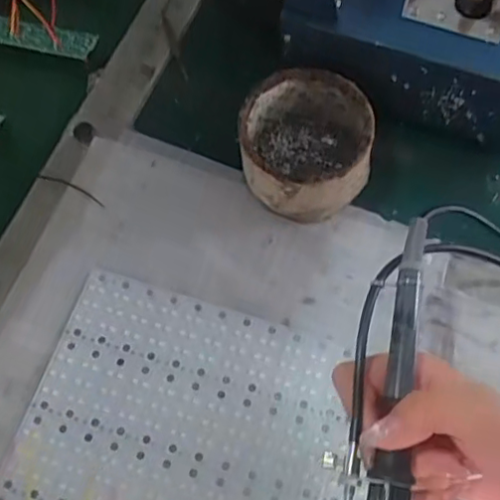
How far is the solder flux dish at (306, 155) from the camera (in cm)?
39.4
